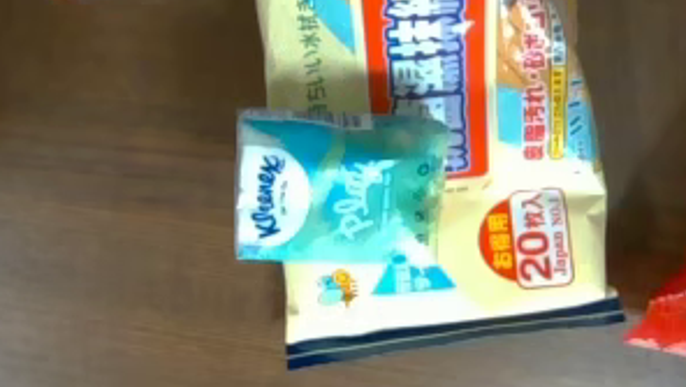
Prompt: In this image, is the small teal-green plastic packet narrower than 6 cm? (yes/no)
Response: no

Prompt: camera to the small teal-green plastic packet distance pls
Response: around 26.0 cm

